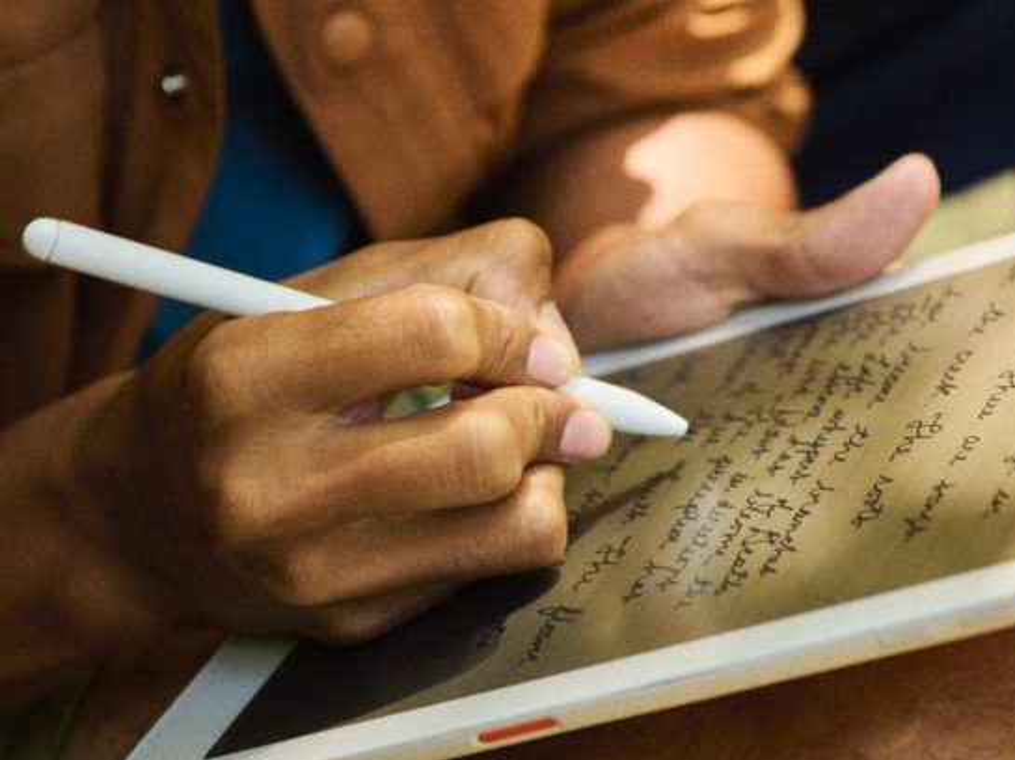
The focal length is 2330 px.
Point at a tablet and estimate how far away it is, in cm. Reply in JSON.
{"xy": [825, 488], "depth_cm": 50.0}
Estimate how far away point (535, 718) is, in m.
0.46
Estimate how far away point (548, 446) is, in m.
0.51
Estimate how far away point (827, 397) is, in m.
0.54
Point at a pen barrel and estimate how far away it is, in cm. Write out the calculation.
Location: (174, 274)
Opposite edges: (51, 244), (326, 304)
Apparent span = √((326 - 51)² + (304 - 244)²) = 281 px
True span ≈ 6.1 cm
Distance = focal length × true span / apparent span = 2330 × 6.1 / 281 = 50.6 cm
